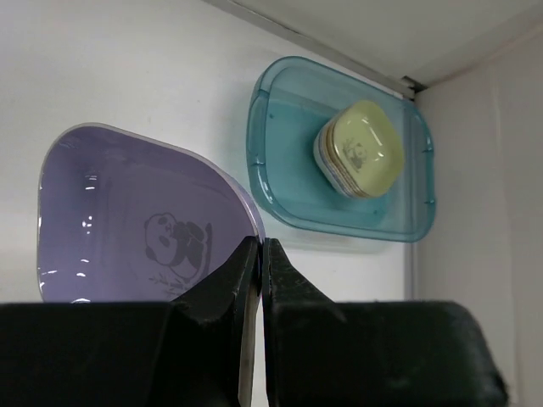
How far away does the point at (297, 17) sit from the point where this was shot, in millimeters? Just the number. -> 573
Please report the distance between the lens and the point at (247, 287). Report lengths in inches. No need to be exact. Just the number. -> 4
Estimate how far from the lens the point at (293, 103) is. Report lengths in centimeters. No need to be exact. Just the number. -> 56
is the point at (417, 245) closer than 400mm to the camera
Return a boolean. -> False
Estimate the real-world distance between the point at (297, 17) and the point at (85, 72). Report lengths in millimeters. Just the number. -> 361
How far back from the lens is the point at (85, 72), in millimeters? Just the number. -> 403
